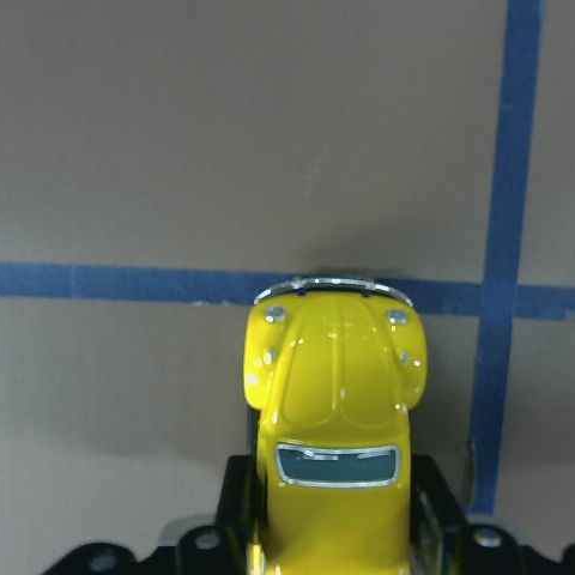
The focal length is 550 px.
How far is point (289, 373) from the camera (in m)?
0.14
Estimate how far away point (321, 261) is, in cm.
16.4
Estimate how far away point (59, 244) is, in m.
0.16
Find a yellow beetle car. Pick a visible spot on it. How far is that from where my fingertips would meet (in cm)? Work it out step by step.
Where the fingertips would meet: pixel (328, 488), depth ≈ 16.0 cm
Yellow beetle car: pixel (334, 364), depth ≈ 14.3 cm
Ahead = object depth - fingertip depth = 14.3 - 16.0 = -1.7 cm
Right of the fingertips ≈ 0.0 cm
Down from the fingertips ≈ -3.8 cm
Total distance = √(ahead² + right² + down²) = √((-1.7)² + 0.0² + (-3.8)²) = 4.2 cm
